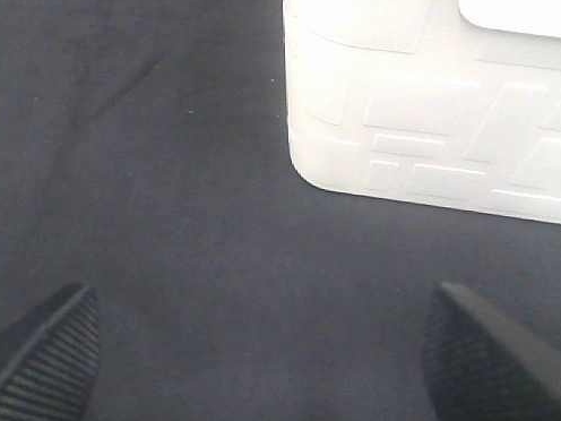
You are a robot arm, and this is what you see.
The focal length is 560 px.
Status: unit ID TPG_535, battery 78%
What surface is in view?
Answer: A dark, smooth-looking surface
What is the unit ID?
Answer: TPG_535
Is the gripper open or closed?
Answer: Open
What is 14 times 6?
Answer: 84
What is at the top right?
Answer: A white object with raised rectangular panels
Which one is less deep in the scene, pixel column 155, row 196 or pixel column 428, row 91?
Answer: pixel column 428, row 91
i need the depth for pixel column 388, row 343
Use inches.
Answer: 12.8
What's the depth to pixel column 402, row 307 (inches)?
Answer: 13.2
